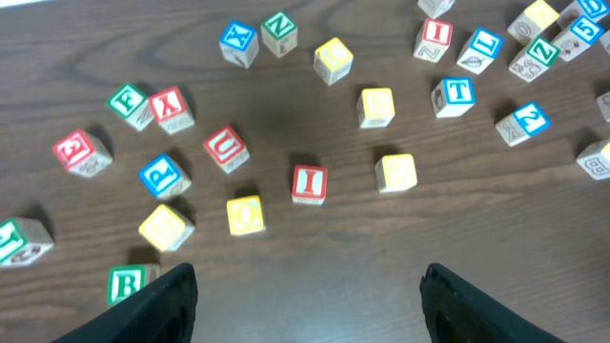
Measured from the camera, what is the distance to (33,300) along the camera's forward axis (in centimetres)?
28.0

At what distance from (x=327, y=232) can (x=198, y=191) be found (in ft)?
0.441

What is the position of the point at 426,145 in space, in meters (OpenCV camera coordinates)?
(0.128, -0.028, 0.331)

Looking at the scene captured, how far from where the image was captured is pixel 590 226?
1.034ft

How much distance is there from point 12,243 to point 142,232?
0.108 m

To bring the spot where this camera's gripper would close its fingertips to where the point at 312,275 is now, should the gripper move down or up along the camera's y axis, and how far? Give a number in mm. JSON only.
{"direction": "down", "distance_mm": 65}

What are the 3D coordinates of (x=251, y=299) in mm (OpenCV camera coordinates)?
(-52, 119, 287)

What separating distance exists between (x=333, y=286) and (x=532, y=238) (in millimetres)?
208

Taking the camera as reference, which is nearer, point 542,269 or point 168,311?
point 168,311

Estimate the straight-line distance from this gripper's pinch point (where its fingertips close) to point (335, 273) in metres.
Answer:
0.211

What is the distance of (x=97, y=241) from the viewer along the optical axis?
0.295 metres

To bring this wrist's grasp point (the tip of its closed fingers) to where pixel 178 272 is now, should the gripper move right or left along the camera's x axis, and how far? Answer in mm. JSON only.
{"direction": "left", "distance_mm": 36}

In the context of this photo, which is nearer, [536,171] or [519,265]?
[519,265]

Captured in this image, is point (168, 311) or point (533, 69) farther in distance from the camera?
point (533, 69)

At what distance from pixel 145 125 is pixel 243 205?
144 millimetres

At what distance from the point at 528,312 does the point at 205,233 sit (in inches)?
12.55

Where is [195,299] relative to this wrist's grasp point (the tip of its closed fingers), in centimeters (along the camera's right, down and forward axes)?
(-3.5, 0.7, 0.4)

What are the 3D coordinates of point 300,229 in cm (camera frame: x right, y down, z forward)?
(-0.6, 5.6, 30.4)

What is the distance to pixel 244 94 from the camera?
338 mm

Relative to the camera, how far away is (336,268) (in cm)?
29.6

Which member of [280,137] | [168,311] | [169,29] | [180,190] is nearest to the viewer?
[168,311]

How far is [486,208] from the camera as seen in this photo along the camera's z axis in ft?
1.036

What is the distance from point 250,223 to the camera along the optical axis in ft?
0.901

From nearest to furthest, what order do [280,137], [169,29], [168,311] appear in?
[168,311]
[280,137]
[169,29]

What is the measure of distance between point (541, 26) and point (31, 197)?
22.21 inches

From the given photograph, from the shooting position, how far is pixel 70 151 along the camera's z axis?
0.285 metres

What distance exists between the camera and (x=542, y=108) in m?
0.347
